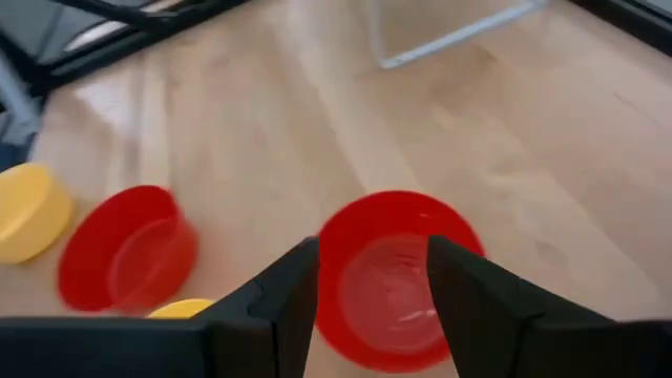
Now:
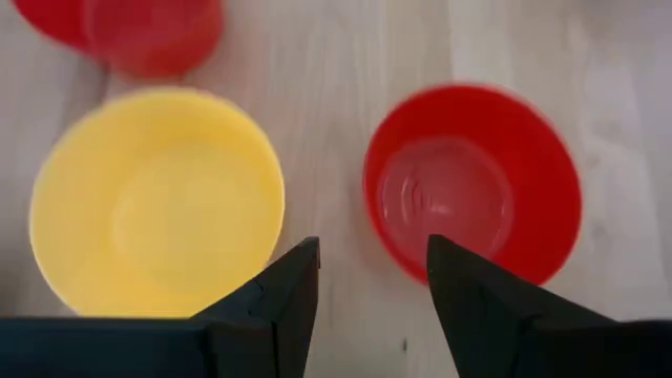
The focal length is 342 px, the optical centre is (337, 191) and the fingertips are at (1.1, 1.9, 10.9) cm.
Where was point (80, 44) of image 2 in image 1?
[108, 305]
